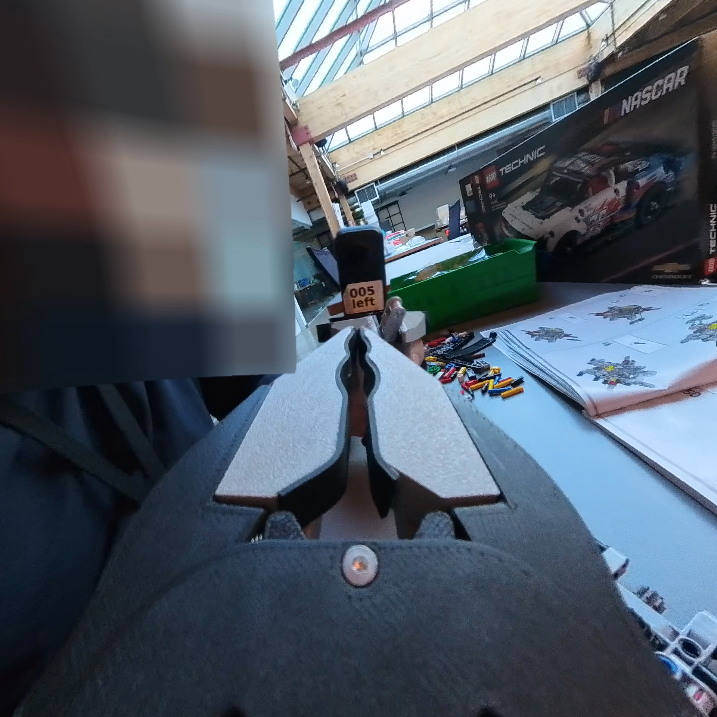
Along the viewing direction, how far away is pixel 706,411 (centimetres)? Looks like 21.0 centimetres.
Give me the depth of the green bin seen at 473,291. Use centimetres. It's roughly 54.9 centimetres from the lens.
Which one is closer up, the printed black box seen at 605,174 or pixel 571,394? Looks like pixel 571,394.
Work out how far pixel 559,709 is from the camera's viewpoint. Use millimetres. Depth: 37 millimetres.
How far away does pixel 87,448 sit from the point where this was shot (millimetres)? Looks like 217 millimetres.
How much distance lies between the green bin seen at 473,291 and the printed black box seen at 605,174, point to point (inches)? approx 9.3 inches
